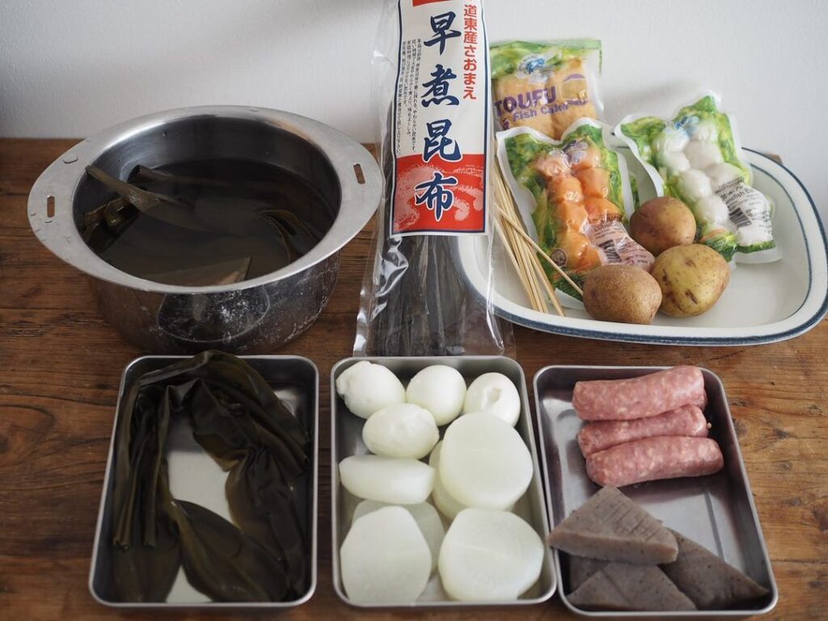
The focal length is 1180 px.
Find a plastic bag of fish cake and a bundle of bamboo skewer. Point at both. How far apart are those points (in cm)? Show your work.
Plastic bag of fish cake: pixel (573, 200), depth ≈ 108.4 cm
Bundle of bamboo skewer: pixel (525, 250), depth ≈ 105.6 cm
Gap in the image plane ≈ 6.7 cm
Depth gap = 108.4 - 105.6 = 2.8 cm
Straight-line distance = √(gap in the image plane² + depth gap²) = √(6.7² + 2.8²) = 7.3 cm
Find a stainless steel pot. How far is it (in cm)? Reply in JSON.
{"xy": [209, 305], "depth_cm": 88.6}
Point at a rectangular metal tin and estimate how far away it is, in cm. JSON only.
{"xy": [211, 477], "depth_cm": 89.8}
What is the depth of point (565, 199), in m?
1.083
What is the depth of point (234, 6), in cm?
109.8
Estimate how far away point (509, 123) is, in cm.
113.9
